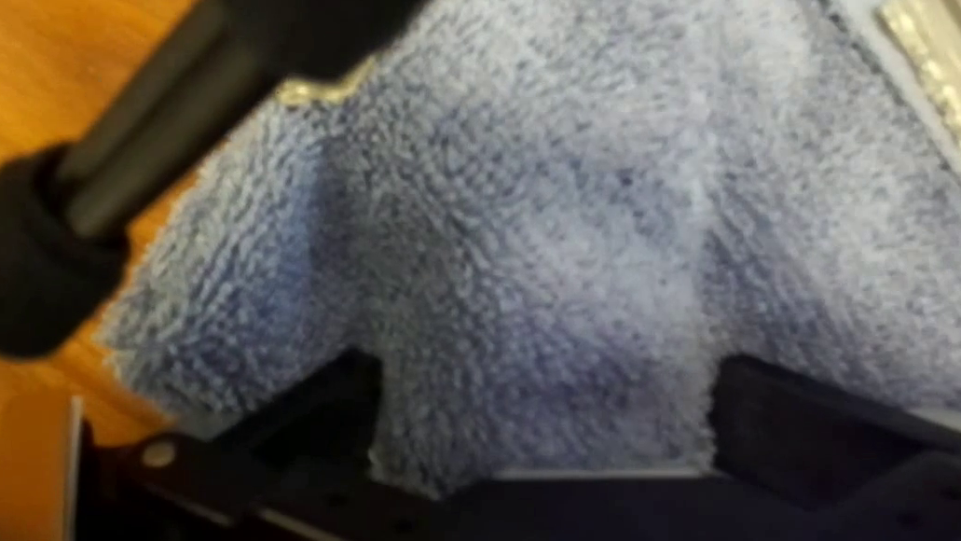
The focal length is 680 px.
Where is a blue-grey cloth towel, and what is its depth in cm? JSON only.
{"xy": [625, 188], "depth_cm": 13.0}
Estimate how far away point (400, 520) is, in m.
0.078
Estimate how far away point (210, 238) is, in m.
0.129
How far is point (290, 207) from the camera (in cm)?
13.1
